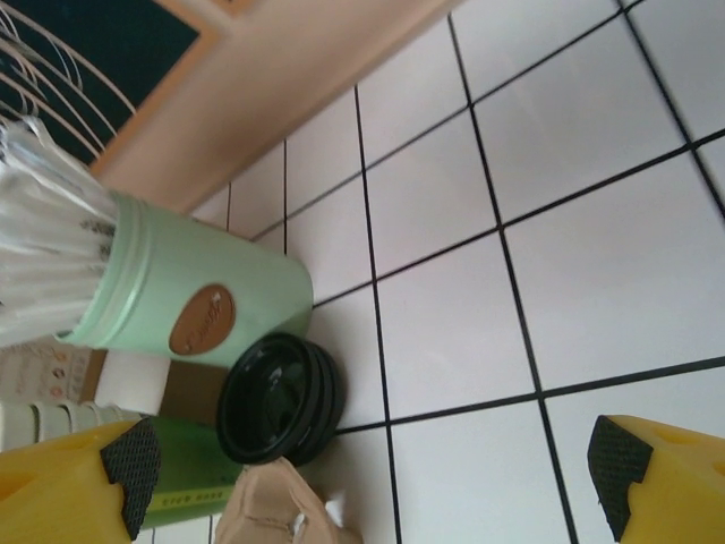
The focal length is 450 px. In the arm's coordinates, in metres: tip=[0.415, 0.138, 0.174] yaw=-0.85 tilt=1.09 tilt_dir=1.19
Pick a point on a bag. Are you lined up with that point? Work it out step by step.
Bag: pixel (270, 495)
Where the gripper would land, going straight down: (606, 463)
Error right in the image ≈ -0.202 m
Error up in the image ≈ -0.012 m
Image right, in the arm's axes = (cos(yaw), sin(yaw)) = (cos(-0.85), sin(-0.85)) = (0.660, -0.751)
Image up, in the arm's axes = (-sin(yaw), cos(yaw)) = (0.751, 0.660)
Move = error right × image right + error up × image up = -0.202 × (0.660, -0.751) + (-0.012) × (0.751, 0.660) = (-0.142, 0.144) m
Goal = tip + move = (0.415, 0.138) + (-0.142, 0.144) = (0.273, 0.282) m
Distance to move = √((-0.142)² + 0.144²) = 0.202 m
Lined up (within 0.02 m)? 0.202 ≥ 0.02, so no
